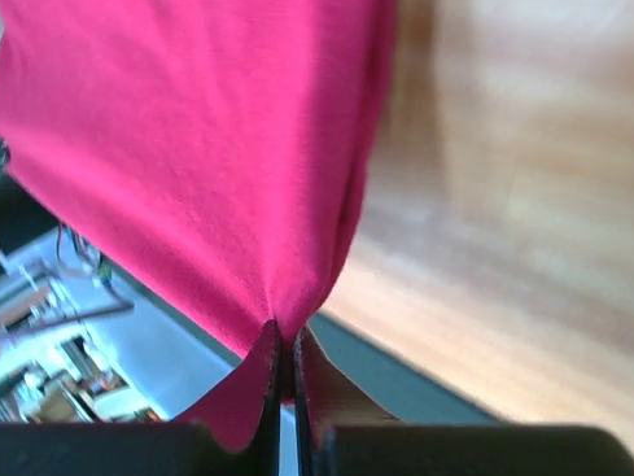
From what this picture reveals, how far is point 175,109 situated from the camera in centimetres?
17.6

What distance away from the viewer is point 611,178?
103mm

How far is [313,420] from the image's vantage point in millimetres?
76

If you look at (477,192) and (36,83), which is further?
(36,83)

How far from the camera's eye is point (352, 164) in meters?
0.140

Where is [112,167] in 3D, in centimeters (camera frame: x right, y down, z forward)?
(-8.4, -2.9, 20.4)

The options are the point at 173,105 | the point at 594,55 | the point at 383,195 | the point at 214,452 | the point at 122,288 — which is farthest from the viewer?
the point at 122,288

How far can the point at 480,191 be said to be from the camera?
0.127 metres

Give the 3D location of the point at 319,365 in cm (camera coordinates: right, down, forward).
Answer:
(0.1, 2.7, 10.6)

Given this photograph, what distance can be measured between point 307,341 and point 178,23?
10.7cm

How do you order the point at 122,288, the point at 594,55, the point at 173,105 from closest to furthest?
the point at 594,55 → the point at 173,105 → the point at 122,288

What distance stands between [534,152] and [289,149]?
0.063m

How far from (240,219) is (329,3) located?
75 mm

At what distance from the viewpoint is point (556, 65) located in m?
0.098

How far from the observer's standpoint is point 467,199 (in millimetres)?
131

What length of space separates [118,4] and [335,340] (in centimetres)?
15.7

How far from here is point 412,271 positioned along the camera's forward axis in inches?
6.40

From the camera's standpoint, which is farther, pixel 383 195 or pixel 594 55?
pixel 383 195

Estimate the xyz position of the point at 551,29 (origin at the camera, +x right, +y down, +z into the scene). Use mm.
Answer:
(43, -38, 96)

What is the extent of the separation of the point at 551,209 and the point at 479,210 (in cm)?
1.9

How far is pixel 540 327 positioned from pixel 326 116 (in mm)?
81

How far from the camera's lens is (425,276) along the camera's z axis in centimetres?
15.9

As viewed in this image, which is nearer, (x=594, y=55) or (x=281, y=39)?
(x=594, y=55)
